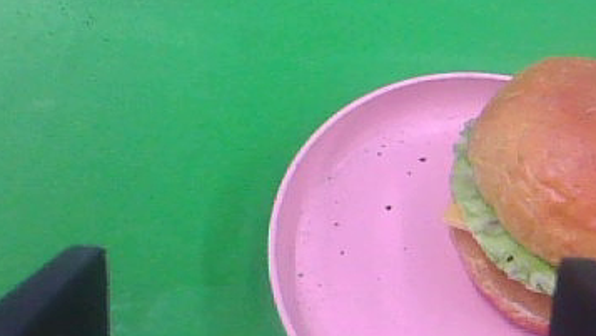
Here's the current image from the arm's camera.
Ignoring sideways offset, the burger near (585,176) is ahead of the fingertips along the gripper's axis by 19cm.
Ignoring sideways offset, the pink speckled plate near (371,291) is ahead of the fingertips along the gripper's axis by 24cm.
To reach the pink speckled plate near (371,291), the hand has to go right.
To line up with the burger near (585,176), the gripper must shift right.
